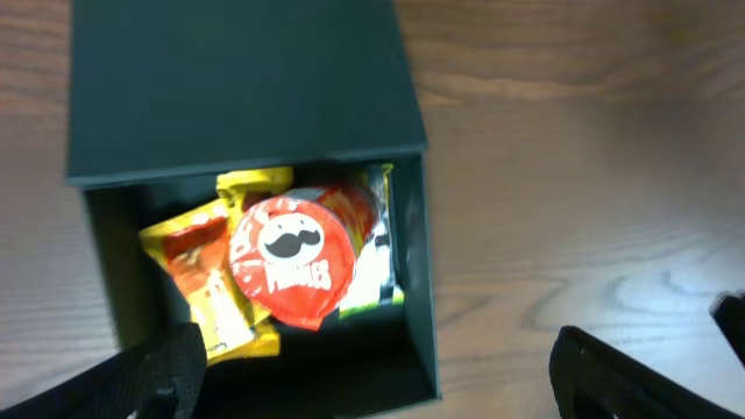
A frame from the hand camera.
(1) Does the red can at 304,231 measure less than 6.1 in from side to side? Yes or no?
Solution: Yes.
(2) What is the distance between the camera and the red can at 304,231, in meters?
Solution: The red can at 304,231 lies at roughly 0.199 m from the camera.
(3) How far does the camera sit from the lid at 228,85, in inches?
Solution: The lid at 228,85 lies at roughly 8.9 in from the camera.
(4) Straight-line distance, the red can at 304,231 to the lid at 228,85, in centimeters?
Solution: The direct distance between the red can at 304,231 and the lid at 228,85 works out to 10.3 cm.
